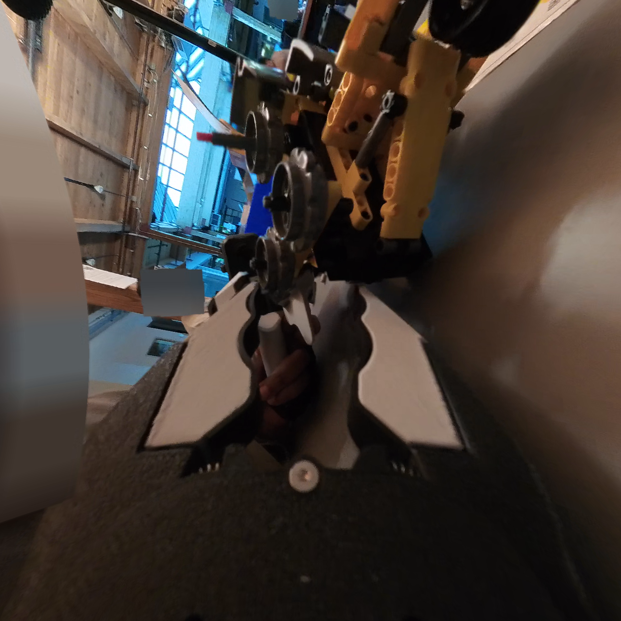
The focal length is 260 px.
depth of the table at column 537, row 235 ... 9.8 cm
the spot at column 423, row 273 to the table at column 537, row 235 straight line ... 5.9 cm
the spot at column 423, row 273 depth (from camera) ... 15.4 cm
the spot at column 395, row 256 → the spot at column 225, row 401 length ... 10.6 cm
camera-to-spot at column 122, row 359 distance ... 405.0 cm
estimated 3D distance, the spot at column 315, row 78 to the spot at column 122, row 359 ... 496.6 cm
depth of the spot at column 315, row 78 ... 13.1 cm
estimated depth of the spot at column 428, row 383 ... 7.7 cm
